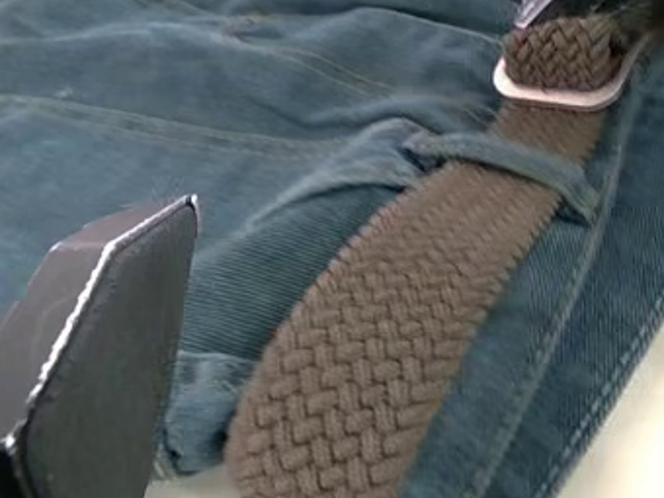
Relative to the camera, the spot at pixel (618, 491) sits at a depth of 15.4 cm.
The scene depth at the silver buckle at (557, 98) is 22.6 cm.
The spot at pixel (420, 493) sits 14.1 cm from the camera.
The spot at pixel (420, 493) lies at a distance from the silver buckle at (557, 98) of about 13.3 cm.
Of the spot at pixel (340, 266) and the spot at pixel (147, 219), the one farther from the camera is the spot at pixel (340, 266).
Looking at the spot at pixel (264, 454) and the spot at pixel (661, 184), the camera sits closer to the spot at pixel (264, 454).
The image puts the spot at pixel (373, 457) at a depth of 14.3 cm.
